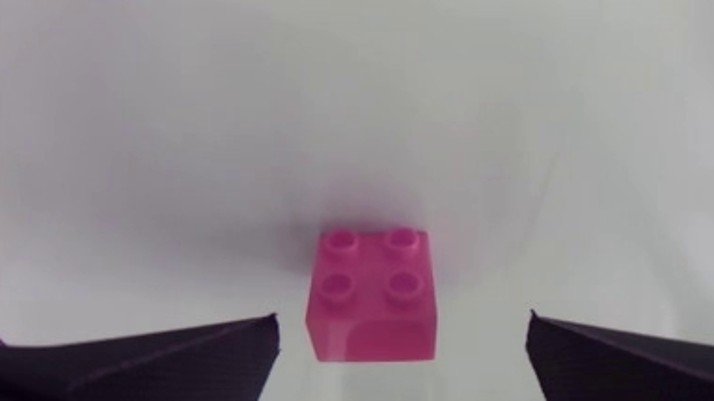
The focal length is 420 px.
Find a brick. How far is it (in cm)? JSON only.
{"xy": [373, 291], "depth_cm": 10.3}
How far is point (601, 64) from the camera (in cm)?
9.0
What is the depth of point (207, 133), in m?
0.10
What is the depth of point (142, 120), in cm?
9.5
